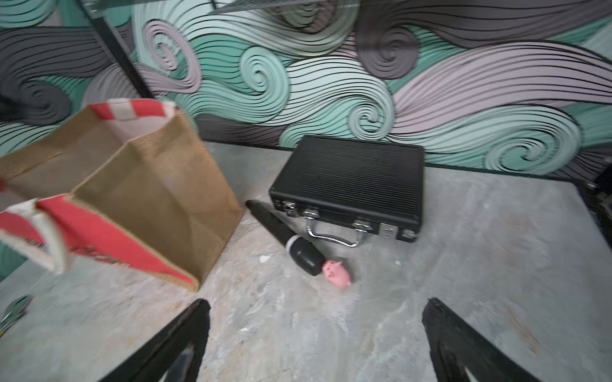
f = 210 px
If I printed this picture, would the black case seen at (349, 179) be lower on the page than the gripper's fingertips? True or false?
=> False.
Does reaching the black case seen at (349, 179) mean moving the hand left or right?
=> Right.
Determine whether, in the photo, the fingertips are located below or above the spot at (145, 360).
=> Above.
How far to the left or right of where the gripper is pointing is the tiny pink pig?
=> Right: 3.6 centimetres.
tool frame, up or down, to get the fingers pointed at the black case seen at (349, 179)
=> Down.
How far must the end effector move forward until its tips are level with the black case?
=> 34.4 centimetres.
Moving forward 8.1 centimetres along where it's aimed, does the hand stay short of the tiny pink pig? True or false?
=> True.
